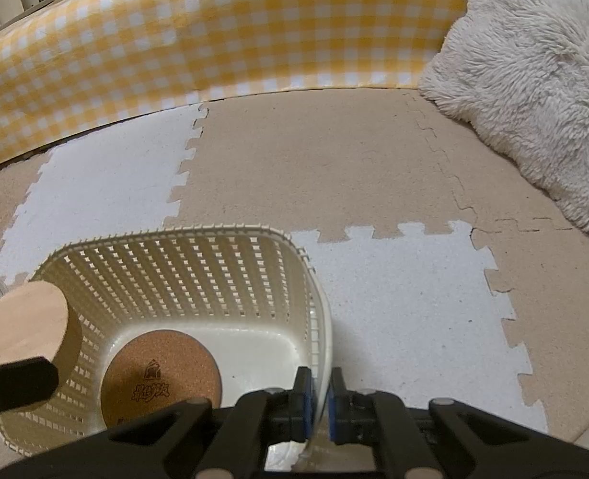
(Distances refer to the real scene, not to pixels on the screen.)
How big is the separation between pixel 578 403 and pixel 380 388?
160 millimetres

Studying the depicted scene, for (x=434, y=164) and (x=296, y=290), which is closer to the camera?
(x=296, y=290)

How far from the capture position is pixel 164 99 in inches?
19.26

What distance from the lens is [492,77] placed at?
1.049 feet

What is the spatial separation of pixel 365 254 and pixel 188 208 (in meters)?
0.18

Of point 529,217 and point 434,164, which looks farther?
point 434,164

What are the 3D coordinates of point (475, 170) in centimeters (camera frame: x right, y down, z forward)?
(19.4, -8.0, 34.9)

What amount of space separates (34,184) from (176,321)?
40.3 cm

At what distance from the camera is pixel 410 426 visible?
6.8 cm

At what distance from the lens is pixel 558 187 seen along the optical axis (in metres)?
0.29

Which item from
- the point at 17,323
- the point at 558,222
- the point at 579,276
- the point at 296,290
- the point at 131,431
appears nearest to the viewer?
the point at 131,431

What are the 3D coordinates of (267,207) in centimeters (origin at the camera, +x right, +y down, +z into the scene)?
(-2.5, -3.0, 33.6)

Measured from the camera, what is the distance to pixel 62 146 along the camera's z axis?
1.652ft

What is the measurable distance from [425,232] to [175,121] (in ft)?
1.22

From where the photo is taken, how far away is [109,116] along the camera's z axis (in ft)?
1.62

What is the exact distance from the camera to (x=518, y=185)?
0.33 metres

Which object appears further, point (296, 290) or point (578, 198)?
point (578, 198)

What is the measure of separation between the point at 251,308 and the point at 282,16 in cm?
36.7

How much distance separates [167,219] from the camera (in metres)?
0.34

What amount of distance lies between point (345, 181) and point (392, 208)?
2.23 inches

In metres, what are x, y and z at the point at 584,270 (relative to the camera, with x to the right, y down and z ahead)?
(0.273, 0.019, 0.255)

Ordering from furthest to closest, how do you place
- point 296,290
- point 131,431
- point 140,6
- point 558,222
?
point 140,6
point 558,222
point 296,290
point 131,431

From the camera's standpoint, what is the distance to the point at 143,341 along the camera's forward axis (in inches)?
9.70
